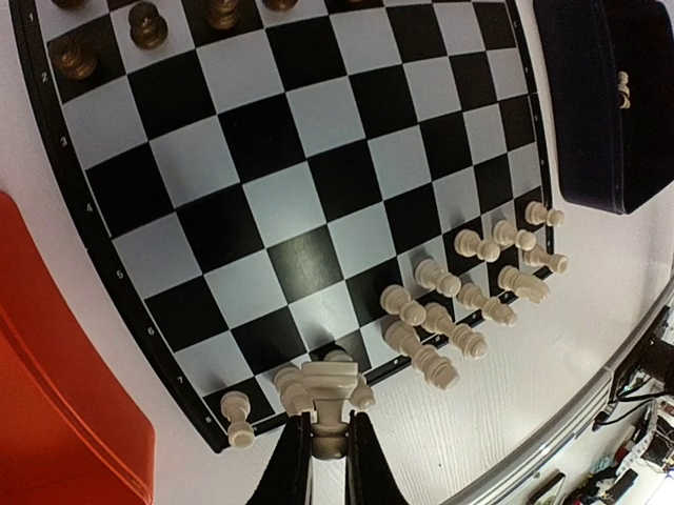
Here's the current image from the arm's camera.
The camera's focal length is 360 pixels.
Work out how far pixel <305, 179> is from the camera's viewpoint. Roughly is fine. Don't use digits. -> six inches
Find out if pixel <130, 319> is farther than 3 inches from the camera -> yep
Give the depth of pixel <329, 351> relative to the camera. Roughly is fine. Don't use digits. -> eight inches
